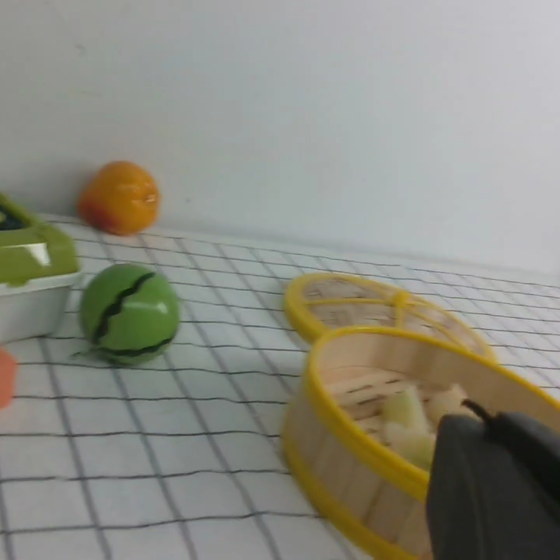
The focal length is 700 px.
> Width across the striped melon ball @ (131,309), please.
7.1 cm.
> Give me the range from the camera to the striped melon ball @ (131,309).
49.8 cm.
